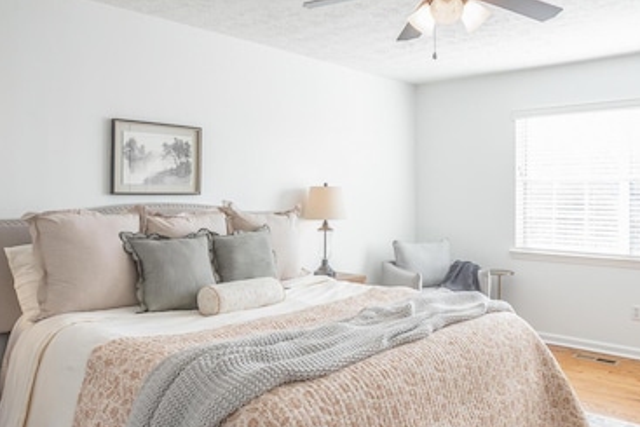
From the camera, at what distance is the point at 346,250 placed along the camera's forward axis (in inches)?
200

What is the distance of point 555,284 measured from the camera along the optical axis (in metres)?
4.88

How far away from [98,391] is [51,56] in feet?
6.56

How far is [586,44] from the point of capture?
4.07 metres

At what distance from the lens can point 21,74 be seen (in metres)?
3.16

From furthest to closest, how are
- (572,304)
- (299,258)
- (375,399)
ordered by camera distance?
(572,304) > (299,258) > (375,399)

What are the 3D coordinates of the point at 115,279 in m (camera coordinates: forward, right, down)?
(2.94, -1.02, 0.33)

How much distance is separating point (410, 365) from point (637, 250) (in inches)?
127

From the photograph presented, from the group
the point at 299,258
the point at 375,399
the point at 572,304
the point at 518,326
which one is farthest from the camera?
the point at 572,304

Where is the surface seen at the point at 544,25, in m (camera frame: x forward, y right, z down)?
(3.63, 1.49, -1.25)

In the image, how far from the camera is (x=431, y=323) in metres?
2.48

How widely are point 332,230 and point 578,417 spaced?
254 centimetres

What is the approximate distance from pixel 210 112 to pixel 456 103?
8.46 ft

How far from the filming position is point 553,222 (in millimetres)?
4924

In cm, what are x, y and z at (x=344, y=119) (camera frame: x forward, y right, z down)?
(503, 23, -84)

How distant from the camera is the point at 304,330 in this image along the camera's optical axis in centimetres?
237

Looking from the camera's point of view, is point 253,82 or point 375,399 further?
point 253,82

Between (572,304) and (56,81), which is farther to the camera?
(572,304)

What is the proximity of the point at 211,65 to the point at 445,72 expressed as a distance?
224cm

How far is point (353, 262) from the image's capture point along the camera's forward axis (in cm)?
515

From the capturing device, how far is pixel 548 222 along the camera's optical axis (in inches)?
195

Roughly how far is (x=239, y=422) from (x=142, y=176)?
233 cm

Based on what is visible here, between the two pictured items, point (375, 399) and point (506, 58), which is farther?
point (506, 58)
